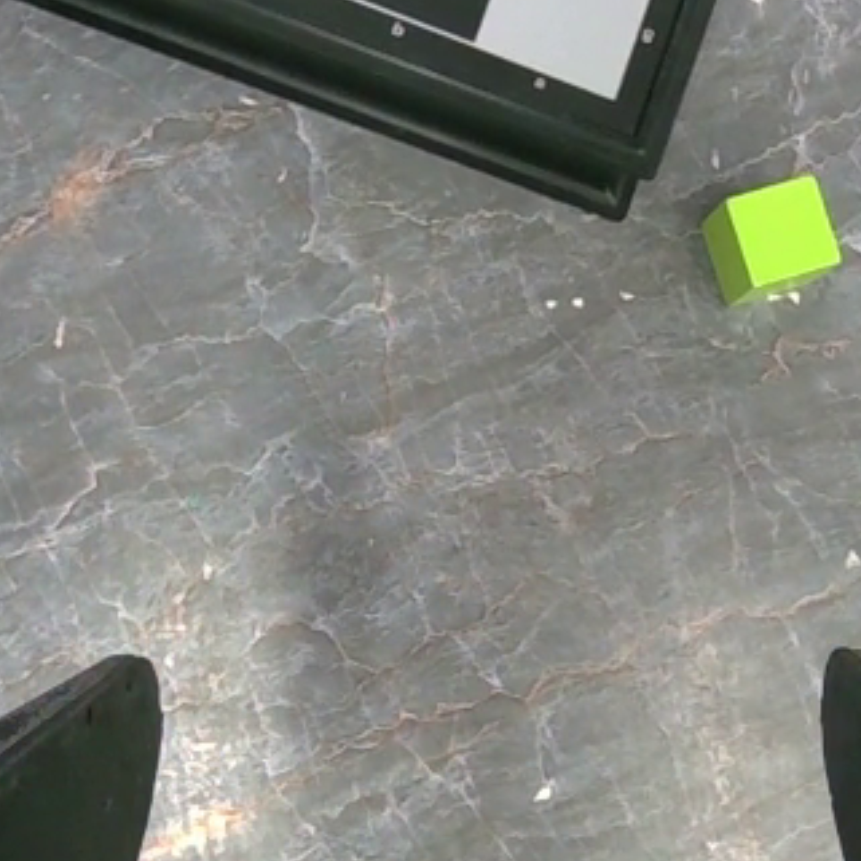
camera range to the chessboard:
0.275 m
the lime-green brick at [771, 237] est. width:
0.031 m
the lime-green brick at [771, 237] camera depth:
0.295 m
